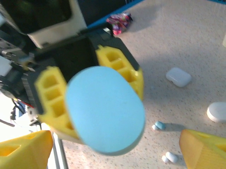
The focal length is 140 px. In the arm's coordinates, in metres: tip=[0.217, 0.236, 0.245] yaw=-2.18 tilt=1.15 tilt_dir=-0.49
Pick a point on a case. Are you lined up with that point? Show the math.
Case: at (106, 109)
Where the gripper would land if lowered vertically: (115, 137)
Gap right in the image ≈ 0.001 m
Gap up in the image ≈ 0.007 m
Image right, in the arm's axes = (cos(yaw), sin(yaw)) = (cos(-2.18), sin(-2.18)) = (-0.572, -0.820)
Image up, in the arm's axes = (-sin(yaw), cos(yaw)) = (0.820, -0.572)
Move = gap right × image right + gap up × image up = 0.001 × (-0.572, -0.820) + 0.007 × (0.820, -0.572) = (0.005, -0.005) m
Target = tip + move = (0.217, 0.236) + (0.005, -0.005) = (0.222, 0.231) m
Length of the move = √(0.005² + (-0.005)²) = 0.007 m
Lined up (within 0.02 m)? 0.007 < 0.02, so yes
